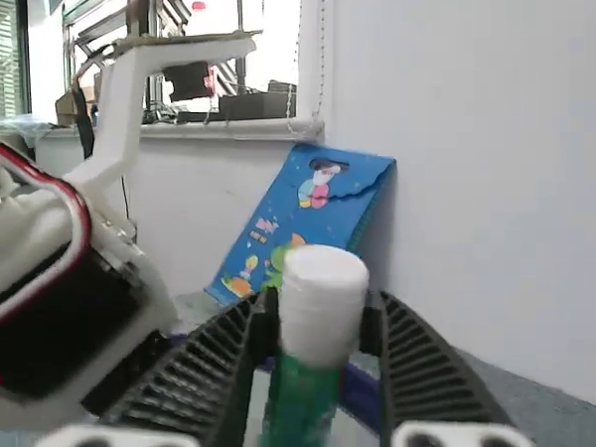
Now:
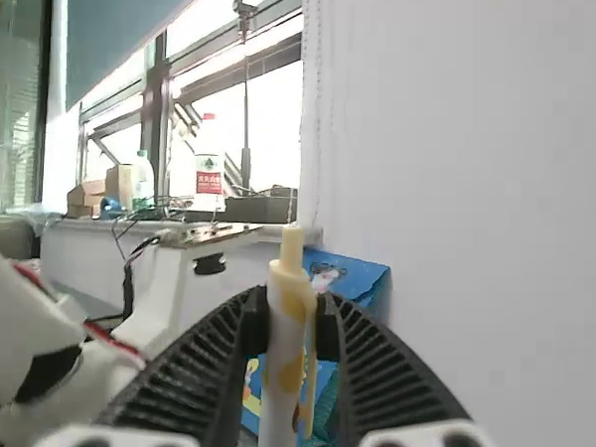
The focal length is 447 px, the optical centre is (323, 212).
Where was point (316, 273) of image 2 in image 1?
[315, 169]
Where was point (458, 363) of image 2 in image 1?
[465, 255]
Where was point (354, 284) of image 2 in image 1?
[357, 178]
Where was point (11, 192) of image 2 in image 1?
[1, 103]
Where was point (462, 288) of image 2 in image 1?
[474, 178]
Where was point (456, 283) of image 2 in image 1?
[467, 173]
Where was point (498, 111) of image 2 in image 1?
out of view
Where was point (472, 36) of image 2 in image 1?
out of view
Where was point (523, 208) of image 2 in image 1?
[550, 85]
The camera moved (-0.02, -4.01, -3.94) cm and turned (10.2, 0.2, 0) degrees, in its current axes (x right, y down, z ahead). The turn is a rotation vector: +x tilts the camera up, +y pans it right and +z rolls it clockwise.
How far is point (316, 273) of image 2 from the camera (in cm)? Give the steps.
In image 1: (315, 169)
Lens distortion: small
Corrected for the turn = (315, 169) rotated by (-10.2, -0.2, 0) degrees = (313, 249)
Parallax in y = 249 - 273 = -24 px
Pixels from centre = 249 - 212 = 37 px
Depth = (focal length · move down - pixels from centre · move ahead) / parallax = (447 · (-4.01) - 37 · (-3.94)) / (-24) = (-1792.47 - (-145.78)) / (-24) = -1646.69 / (-24) = 68.6 cm
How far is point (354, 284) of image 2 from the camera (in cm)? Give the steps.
In image 1: (357, 178)
Lens distortion: small
Corrected for the turn = (357, 178) rotated by (-10.2, -0.2, 0) degrees = (356, 258)
Parallax in y = 258 - 284 = -26 px
Pixels from centre = 258 - 212 = 46 px
Depth = (focal length · move down - pixels from centre · move ahead) / parallax = (447 · (-4.01) - 46 · (-3.94)) / (-26) = (-1792.47 - (-181.24)) / (-26) = -1611.23 / (-26) = 62.0 cm
